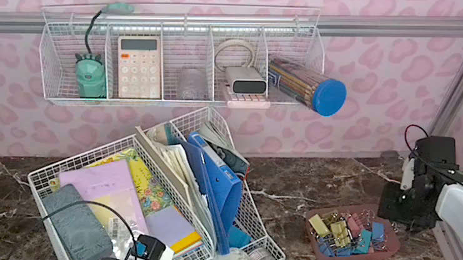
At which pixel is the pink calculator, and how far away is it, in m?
(139, 57), 0.963 m
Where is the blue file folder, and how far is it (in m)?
(220, 187), 0.895 m
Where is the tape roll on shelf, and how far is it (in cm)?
(227, 42), 97.2 cm
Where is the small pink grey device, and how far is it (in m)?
(245, 86), 0.908 m
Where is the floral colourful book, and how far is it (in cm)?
(150, 194), 88.1 cm
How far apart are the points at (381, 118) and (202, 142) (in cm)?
52.1
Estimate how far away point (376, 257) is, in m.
1.021
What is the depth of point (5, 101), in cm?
113.4
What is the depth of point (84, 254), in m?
0.749
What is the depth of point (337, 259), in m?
1.023
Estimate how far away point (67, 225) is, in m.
0.786
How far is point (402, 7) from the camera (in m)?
0.963
